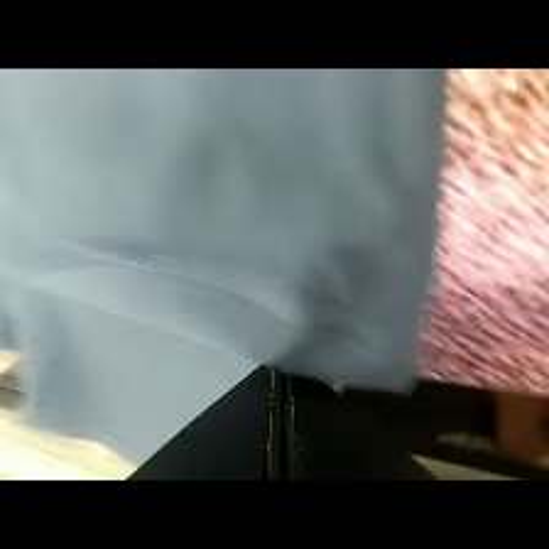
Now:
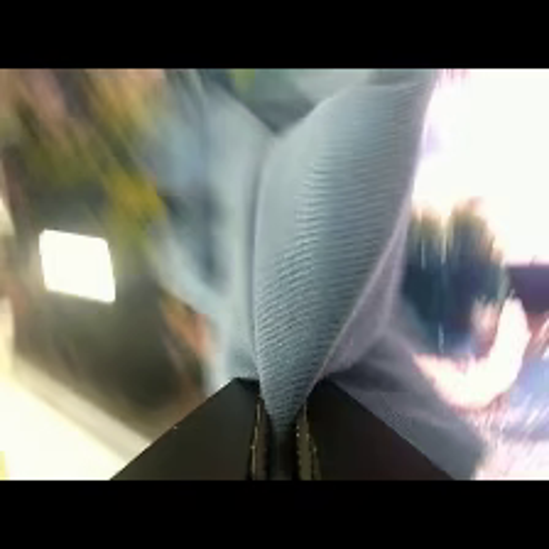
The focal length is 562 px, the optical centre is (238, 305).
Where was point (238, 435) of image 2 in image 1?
on the gripper
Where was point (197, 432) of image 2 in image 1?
on the gripper
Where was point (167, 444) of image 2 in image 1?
on the gripper
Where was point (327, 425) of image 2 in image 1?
on the gripper
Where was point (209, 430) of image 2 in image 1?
on the gripper
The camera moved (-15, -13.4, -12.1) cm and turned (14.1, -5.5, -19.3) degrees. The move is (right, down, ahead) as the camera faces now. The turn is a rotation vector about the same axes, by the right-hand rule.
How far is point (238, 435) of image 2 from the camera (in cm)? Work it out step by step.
Match in image 1: it moves with the camera, so can't triangulate
Depth by eye: about 12.1 cm
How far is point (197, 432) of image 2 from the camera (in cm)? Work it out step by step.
Match in image 1: it moves with the camera, so can't triangulate
Depth by eye: about 12.3 cm
